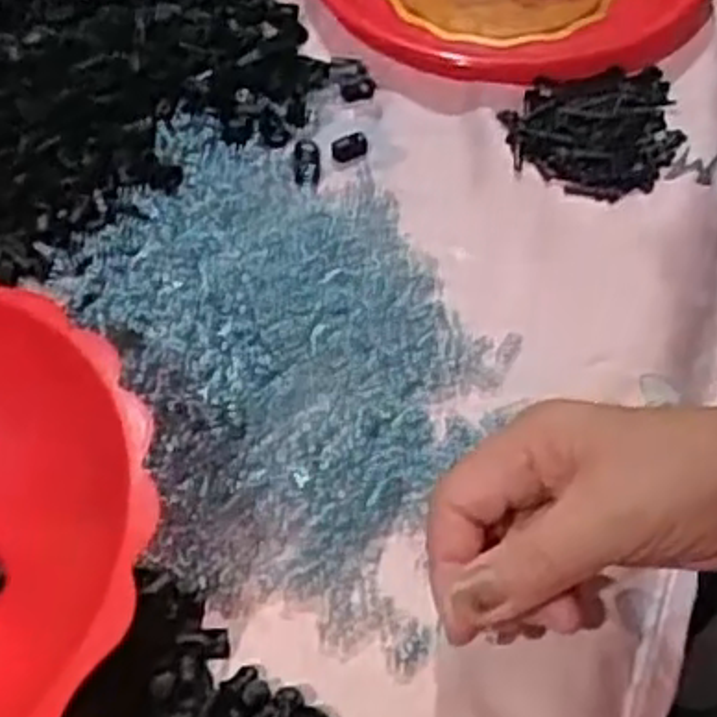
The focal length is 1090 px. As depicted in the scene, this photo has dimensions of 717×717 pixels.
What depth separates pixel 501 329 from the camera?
1.721ft

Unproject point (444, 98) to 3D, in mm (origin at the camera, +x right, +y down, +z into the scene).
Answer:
(52, -156, 650)

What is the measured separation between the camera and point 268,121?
621mm

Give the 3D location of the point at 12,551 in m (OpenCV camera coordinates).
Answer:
(-0.143, 0.079, 0.462)

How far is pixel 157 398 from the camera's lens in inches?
19.10

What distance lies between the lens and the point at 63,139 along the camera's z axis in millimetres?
578

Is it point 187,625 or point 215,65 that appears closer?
point 187,625

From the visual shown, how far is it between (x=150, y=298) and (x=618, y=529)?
26.1 cm

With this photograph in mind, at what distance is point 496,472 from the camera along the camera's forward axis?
0.381 m

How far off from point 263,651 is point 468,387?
152 mm

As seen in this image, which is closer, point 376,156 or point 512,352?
point 512,352

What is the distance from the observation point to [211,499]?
462mm

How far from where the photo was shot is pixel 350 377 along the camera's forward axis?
49.8 cm

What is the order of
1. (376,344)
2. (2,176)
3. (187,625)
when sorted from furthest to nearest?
(2,176), (376,344), (187,625)

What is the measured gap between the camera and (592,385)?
504 millimetres

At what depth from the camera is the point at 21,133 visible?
57.2 cm

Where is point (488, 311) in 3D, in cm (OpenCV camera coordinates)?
(6.4, -2.3, 53.3)

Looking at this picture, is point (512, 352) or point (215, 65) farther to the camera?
point (215, 65)

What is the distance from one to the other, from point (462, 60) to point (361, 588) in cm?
35.0

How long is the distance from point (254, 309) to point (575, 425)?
0.624 ft

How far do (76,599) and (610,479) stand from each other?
0.212 meters

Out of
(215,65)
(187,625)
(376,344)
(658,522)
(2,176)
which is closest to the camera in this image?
(658,522)

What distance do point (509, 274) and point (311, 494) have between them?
163mm
